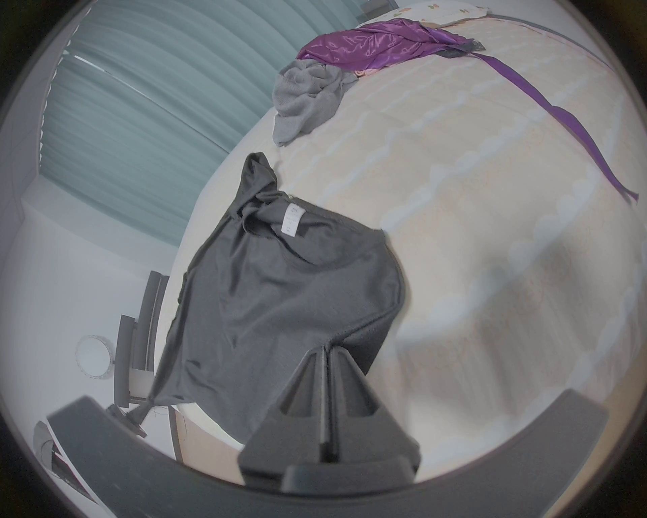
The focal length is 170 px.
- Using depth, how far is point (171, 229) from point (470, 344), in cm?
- ~269.1 centimetres.
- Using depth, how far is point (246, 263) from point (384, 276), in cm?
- ~19.1 centimetres.
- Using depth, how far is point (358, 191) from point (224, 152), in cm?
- ~170.4 centimetres.
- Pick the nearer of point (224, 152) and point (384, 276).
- Point (384, 276).
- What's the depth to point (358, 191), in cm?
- ~15.7 centimetres.
